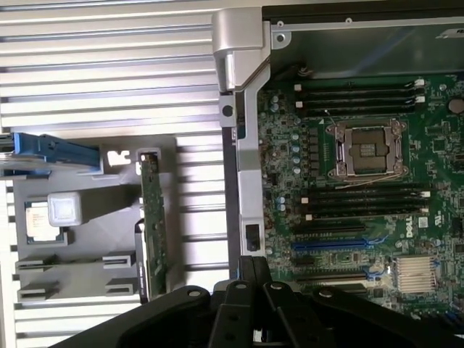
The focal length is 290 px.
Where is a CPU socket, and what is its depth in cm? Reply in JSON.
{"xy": [367, 145], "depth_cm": 35.3}
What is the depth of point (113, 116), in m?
0.379
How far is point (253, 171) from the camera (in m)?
0.207
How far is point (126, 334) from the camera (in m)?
0.082
